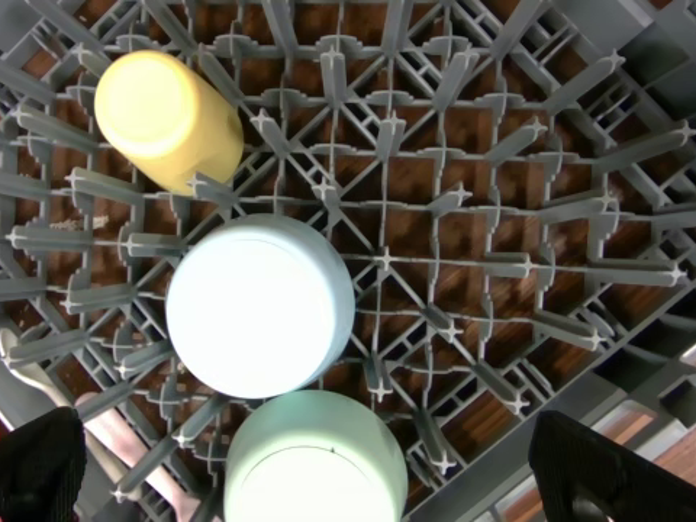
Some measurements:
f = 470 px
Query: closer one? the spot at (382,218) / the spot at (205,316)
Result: The spot at (205,316)
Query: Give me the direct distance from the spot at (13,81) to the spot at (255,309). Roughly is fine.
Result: About 9 in
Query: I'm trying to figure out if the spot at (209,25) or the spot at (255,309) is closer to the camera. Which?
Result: The spot at (255,309)
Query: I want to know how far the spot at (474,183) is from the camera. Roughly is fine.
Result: About 14 in
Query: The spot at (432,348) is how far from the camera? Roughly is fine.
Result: About 14 in
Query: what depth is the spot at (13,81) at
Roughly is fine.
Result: About 12 in
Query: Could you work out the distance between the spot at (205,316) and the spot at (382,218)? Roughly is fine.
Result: About 6 in
